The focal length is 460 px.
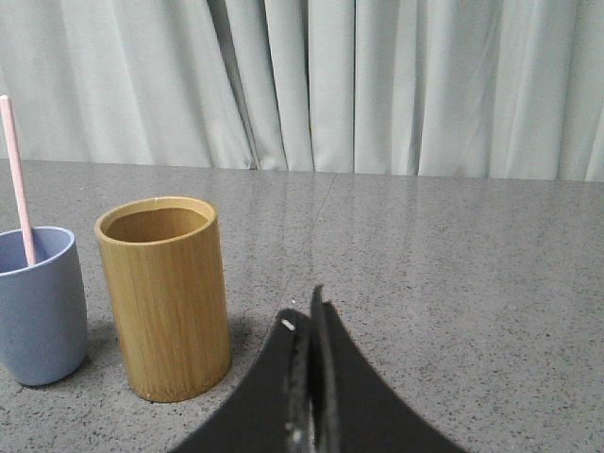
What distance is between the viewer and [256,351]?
1.272 feet

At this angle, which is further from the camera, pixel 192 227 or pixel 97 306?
pixel 97 306

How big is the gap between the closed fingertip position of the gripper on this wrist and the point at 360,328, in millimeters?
308

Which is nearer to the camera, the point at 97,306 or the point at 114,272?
the point at 114,272

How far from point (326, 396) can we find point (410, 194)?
65.6cm

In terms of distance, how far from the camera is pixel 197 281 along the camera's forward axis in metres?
0.314

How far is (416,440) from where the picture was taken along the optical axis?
63mm

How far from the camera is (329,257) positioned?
0.534m

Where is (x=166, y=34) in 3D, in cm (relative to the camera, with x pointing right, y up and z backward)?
(-21.9, 30.0, -77.6)

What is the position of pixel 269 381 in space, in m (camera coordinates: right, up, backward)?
(-0.005, -0.028, -0.080)

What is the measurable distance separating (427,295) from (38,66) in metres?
0.796

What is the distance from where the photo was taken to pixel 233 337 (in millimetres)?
406

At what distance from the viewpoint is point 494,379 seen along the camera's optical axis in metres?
0.352

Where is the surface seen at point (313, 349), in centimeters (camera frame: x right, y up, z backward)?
(0.3, -2.7, -9.4)

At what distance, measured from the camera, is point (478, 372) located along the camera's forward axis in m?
0.358

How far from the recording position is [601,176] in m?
0.729

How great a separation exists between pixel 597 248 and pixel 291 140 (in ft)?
1.579

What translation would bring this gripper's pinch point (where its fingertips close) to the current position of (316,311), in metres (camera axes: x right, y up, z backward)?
(0.001, 0.009, 0.007)

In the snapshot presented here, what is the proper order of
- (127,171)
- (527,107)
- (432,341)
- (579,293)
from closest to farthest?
(432,341), (579,293), (527,107), (127,171)

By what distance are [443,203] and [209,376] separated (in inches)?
17.67

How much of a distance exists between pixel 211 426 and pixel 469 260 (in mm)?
494

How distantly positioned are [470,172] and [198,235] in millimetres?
590

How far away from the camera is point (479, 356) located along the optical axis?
0.375 m

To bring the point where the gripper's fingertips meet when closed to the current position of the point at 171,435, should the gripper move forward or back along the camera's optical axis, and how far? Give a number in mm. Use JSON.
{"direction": "forward", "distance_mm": 196}

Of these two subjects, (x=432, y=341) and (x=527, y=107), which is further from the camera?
(x=527, y=107)

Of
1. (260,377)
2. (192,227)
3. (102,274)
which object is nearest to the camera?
(260,377)

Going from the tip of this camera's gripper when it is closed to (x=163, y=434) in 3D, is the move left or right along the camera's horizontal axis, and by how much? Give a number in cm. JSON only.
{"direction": "left", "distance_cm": 9.3}
